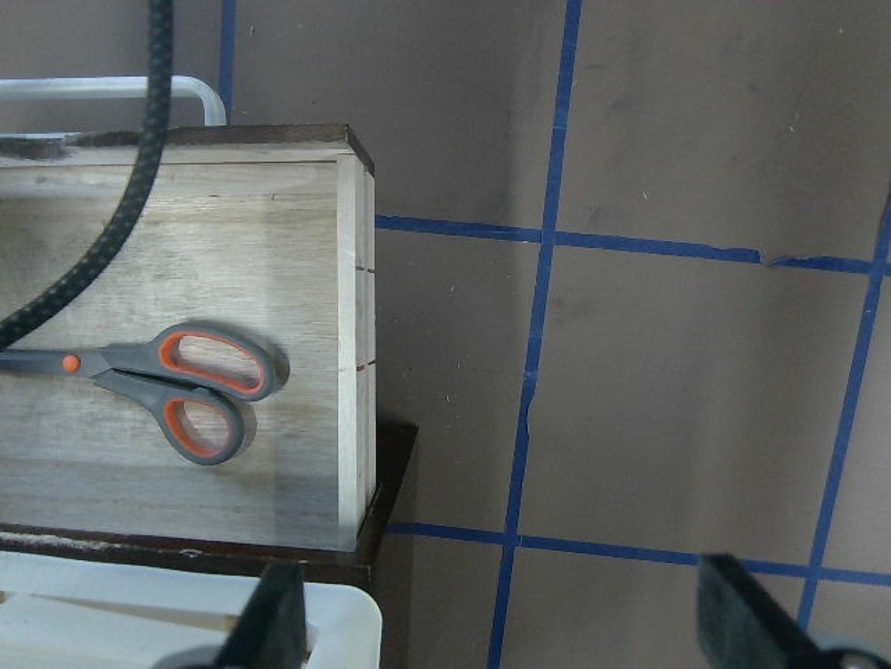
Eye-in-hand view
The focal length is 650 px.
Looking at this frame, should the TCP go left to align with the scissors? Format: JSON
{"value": true}
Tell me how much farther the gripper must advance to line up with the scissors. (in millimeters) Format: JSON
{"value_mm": 212}
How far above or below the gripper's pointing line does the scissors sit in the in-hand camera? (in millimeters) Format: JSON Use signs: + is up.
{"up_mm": 13}
